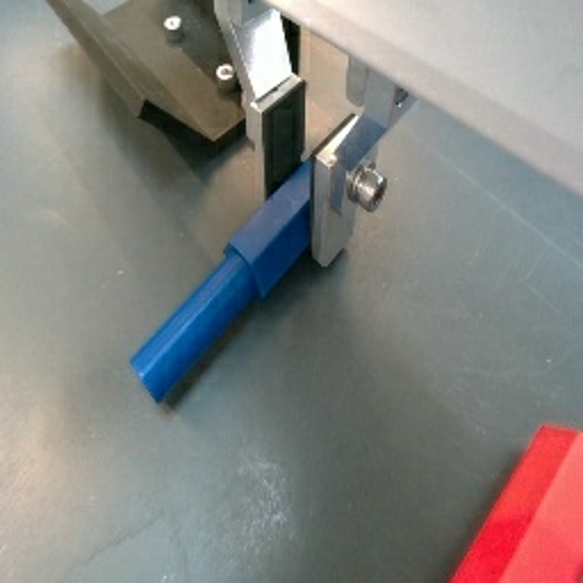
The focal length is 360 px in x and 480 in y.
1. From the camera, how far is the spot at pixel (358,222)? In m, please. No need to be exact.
It's roughly 0.16 m from the lens.
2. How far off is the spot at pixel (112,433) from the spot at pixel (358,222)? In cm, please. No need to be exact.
Somewhere around 12 cm.
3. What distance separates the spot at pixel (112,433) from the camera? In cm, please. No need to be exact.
12 cm from the camera.
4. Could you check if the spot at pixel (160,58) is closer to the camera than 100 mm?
no
